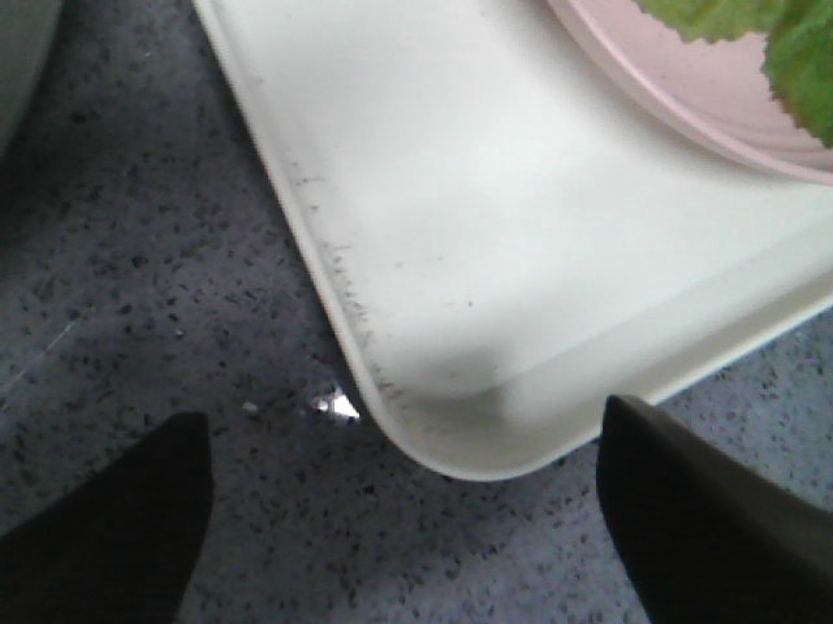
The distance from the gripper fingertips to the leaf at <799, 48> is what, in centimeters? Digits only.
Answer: 16.1
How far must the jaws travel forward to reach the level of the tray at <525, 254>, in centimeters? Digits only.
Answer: 6.1
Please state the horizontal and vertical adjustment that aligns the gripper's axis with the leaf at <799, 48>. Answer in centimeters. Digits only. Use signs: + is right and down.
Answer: 11.4, -6.7
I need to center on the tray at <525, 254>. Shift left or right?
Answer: right
